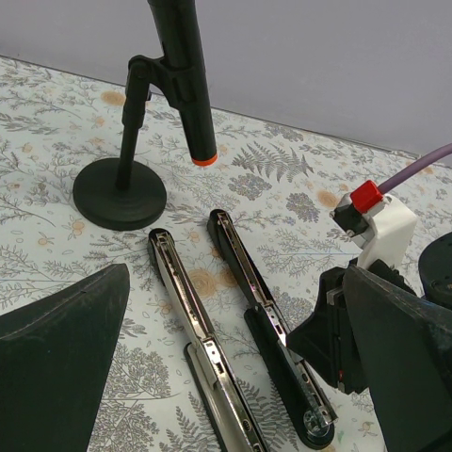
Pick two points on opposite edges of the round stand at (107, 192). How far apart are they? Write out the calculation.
True size ≈ 11.2 cm
Edges: (73, 185), (164, 204)
Apparent size = √((164 − 73)² + (204 − 185)²) = 93 px
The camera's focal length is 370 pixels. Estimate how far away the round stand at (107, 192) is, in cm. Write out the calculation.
Distance = focal length × true size / apparent size = 370 × 11.2 / 93 = 44.6 cm
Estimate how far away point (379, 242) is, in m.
0.26
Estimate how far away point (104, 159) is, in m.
0.48
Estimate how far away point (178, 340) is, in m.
0.39
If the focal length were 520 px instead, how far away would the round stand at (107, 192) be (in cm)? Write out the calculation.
Distance = focal length × true size / apparent size = 520 × 11.2 / 93 = 62.6 cm
